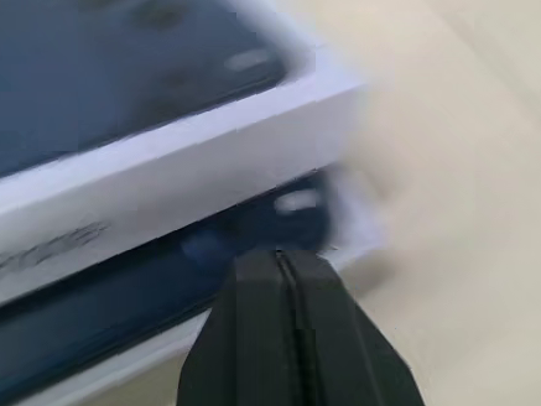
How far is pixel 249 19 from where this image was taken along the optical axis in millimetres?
143

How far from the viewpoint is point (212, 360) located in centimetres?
6.4

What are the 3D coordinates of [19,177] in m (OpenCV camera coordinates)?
(-0.053, -0.005, 0.098)

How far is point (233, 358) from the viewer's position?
2.45 inches

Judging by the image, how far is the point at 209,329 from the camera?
0.069 m

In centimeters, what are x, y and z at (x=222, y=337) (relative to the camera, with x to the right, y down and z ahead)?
(-0.7, 1.9, 6.6)

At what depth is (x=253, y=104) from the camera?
0.123m

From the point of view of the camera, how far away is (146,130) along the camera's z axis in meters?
0.112

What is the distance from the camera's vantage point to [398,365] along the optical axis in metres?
0.066

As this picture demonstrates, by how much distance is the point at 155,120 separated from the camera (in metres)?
0.114

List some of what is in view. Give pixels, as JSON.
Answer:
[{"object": "phone", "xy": [89, 318]}, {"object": "lid", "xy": [89, 218]}]
